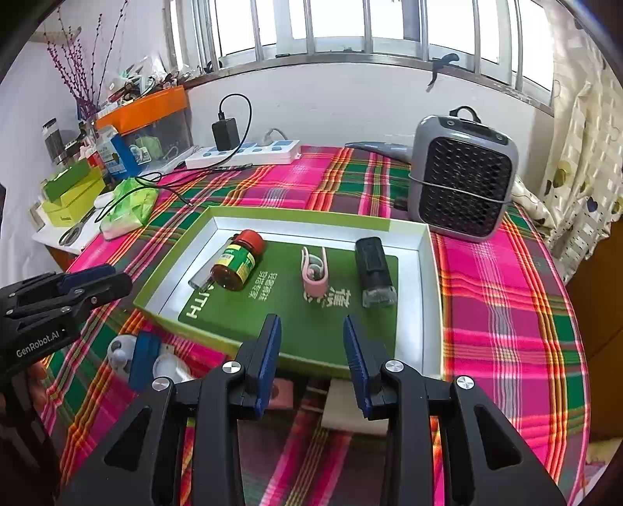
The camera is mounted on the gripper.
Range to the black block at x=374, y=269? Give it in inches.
7.4 in, roughly.

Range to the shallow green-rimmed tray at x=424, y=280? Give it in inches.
7.7 in, roughly.

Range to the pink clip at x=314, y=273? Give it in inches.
8.1 in, roughly.

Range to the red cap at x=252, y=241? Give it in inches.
8.6 in, roughly.

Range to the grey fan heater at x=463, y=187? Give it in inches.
7.7 in, roughly.

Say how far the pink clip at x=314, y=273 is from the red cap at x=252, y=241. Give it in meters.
Best guess: 0.065 m.

